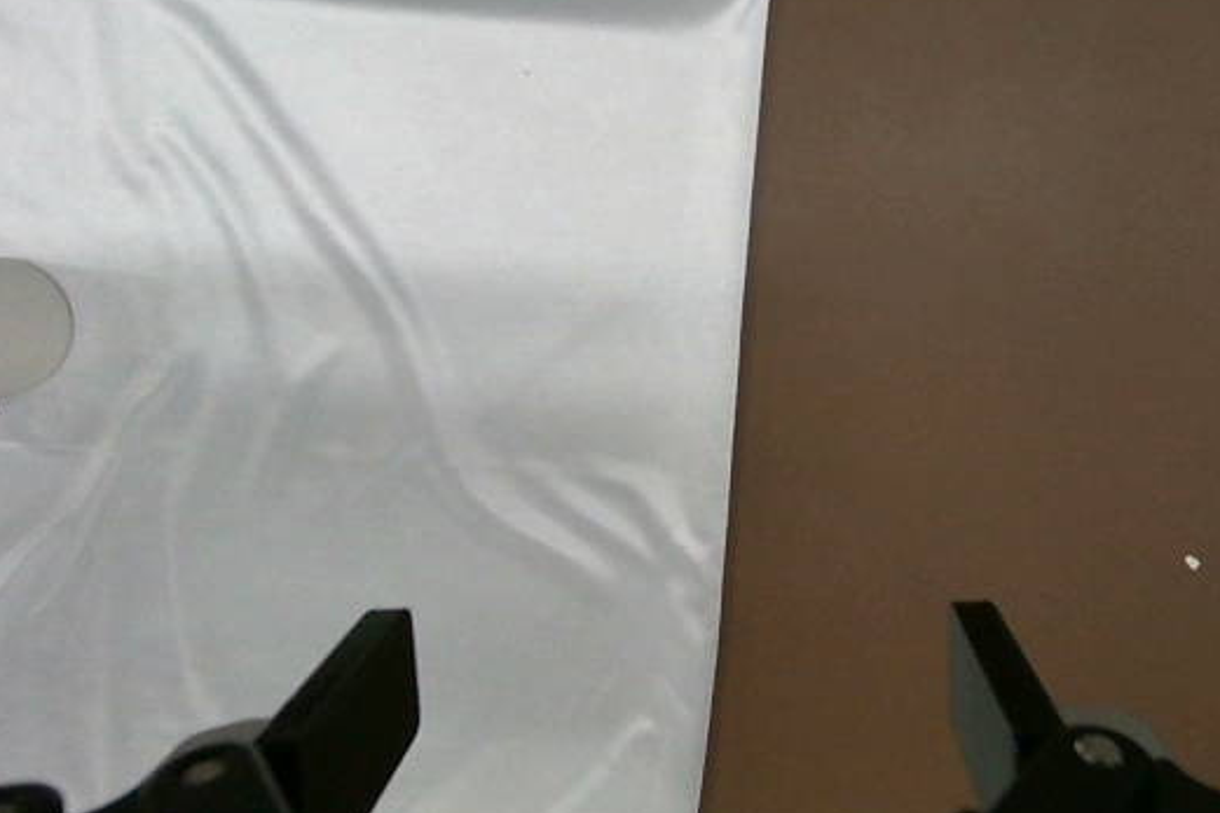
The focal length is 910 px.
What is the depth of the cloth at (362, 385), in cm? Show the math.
Actual size ≈ 43.9 cm
Endpoints: (67, 362), (732, 416)
Apparent size = √((732 − 67)² + (416 − 362)²) = 667 px
Distance from the camera = focal length × actual size / apparent size = 910 × 43.9 / 667 = 59.9 cm
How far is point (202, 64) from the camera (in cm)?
57.3
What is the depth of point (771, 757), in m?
0.601
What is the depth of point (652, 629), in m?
0.592
